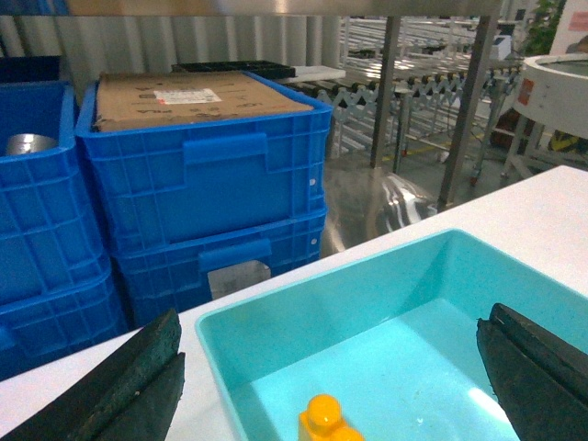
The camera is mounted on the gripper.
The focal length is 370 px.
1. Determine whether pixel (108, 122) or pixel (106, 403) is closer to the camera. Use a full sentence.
In this photo, of pixel (108, 122) and pixel (106, 403), the one closer to the camera is pixel (106, 403).
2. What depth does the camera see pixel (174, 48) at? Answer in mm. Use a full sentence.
The depth of pixel (174, 48) is 1836 mm.
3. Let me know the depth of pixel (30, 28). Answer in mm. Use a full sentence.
Pixel (30, 28) lies at roughly 1513 mm from the camera.
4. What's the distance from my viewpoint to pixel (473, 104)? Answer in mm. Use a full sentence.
From the look of it, pixel (473, 104) is 1132 mm from the camera.
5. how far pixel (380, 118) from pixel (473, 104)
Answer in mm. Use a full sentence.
Pixel (380, 118) and pixel (473, 104) sit about 413 mm from each other.
